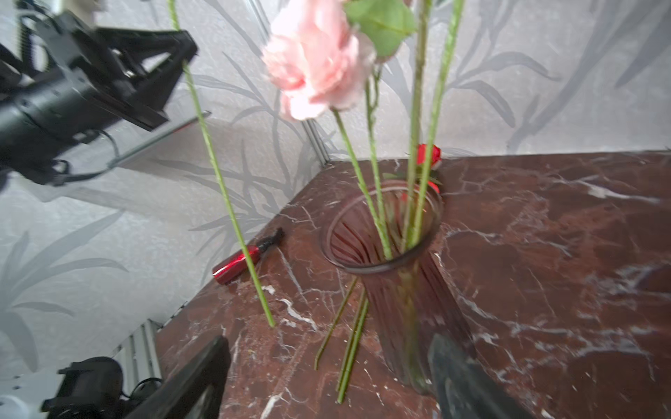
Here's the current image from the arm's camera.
Q1. How far does the TCP still need to travel forward to reach the level of the peach rose near 318,56, in centimetres? Round it. Tell me briefly.
A1. Approx. 10 centimetres.

Q2. Determine, in the wrist camera frame, whether the TCP must shift up or down to point straight at the peach rose near 318,56. Tell me briefly.
A2. Go up.

